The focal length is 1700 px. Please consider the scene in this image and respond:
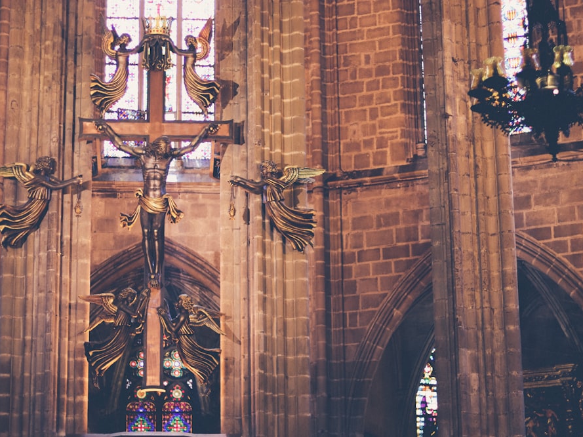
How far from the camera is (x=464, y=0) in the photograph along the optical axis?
19.2 meters

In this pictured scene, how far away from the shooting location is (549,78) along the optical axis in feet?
50.3

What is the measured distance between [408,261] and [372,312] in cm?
83

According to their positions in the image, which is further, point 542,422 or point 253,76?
point 542,422

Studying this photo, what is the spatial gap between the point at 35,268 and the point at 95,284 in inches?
181

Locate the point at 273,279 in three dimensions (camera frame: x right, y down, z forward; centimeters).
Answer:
(-20, 66, 1831)

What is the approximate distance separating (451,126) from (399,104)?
153 inches

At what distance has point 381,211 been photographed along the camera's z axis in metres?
22.5

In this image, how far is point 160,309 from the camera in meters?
18.2

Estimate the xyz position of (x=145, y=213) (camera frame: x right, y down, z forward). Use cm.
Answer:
(-158, -5, 1840)

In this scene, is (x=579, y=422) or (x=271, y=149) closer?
(x=271, y=149)

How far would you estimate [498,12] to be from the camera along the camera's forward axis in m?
19.2

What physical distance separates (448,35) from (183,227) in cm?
569

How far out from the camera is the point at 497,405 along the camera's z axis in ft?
58.9

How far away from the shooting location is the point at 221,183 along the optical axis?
1873cm

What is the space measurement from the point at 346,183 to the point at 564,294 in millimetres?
3216

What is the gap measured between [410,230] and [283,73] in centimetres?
400

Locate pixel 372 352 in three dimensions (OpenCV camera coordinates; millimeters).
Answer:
(1046, 1729, 21898)

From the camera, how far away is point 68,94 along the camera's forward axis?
1874cm

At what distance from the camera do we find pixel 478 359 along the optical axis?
716 inches
